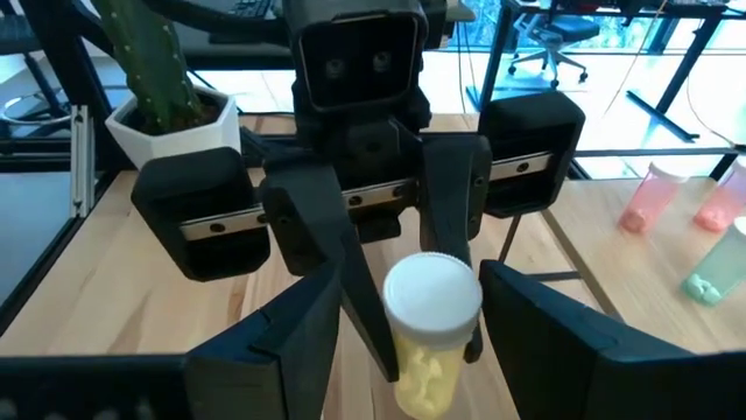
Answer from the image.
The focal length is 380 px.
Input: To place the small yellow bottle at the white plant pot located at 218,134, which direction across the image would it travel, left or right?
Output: left
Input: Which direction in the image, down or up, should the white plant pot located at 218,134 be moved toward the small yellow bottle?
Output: down
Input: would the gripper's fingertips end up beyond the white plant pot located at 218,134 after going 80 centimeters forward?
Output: yes
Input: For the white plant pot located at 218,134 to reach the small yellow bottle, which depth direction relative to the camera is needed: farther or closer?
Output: closer
